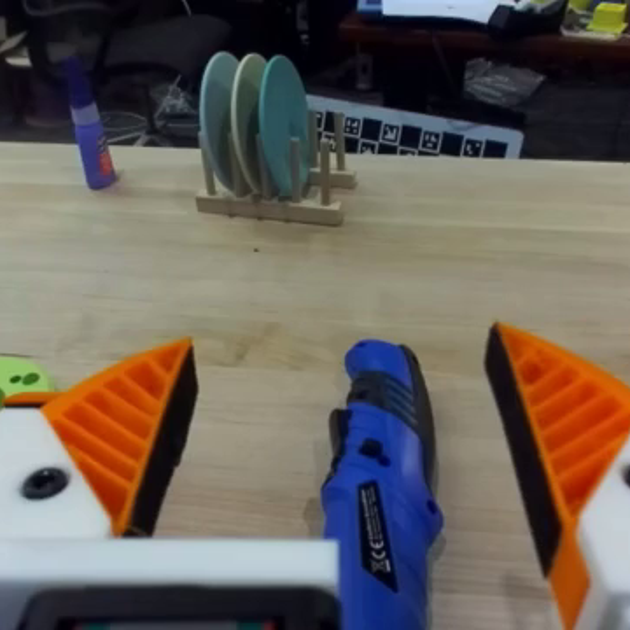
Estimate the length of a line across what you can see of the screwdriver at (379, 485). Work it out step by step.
Real span ≈ 5.5 cm
Edges: (322, 491), (435, 480)
Span in pixels = sqrt((435 - 322)^2 + (491 - 480)^2) = 114 px
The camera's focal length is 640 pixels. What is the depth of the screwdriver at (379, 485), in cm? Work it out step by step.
Depth = focal length * real span / span in pixels = 640 * 5.5 / 114 = 30.9 cm
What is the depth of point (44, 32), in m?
1.911
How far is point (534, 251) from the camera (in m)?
0.515
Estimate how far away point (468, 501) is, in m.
0.333
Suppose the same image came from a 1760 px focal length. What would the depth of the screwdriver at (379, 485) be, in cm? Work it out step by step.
Depth = focal length * real span / span in pixels = 1760 * 5.5 / 114 = 84.9 cm
